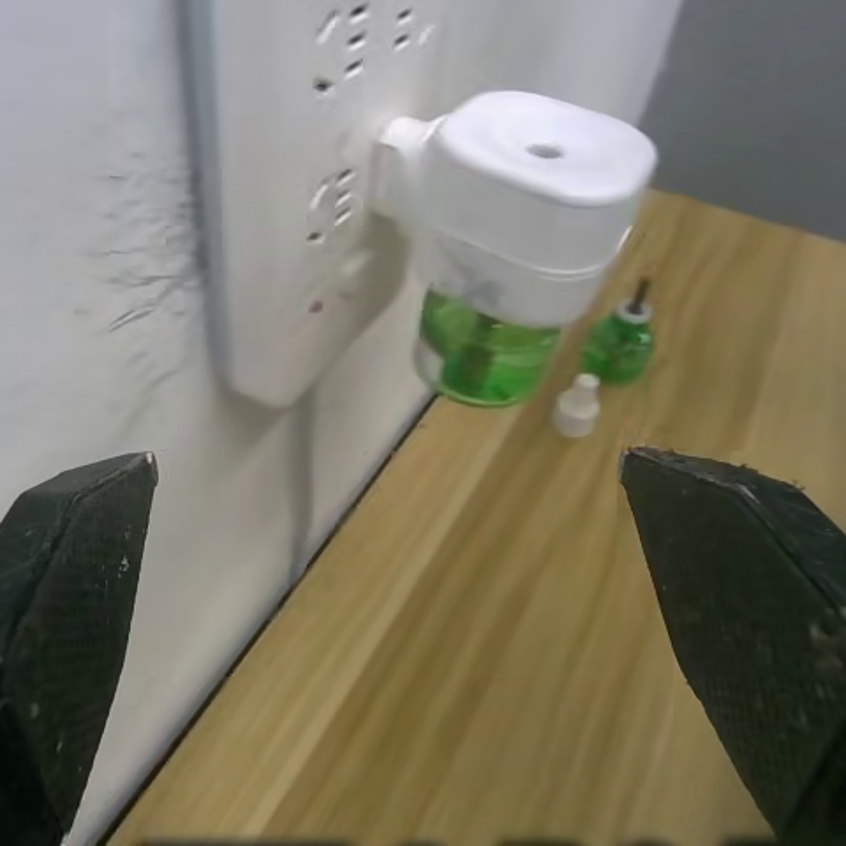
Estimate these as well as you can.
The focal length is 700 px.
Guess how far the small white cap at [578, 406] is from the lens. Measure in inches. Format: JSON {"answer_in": 17.3}
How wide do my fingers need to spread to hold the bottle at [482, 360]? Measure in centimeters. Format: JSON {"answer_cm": 4.0}
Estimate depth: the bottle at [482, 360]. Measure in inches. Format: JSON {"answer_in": 8.2}
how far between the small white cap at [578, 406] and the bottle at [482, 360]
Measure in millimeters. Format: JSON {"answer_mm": 257}
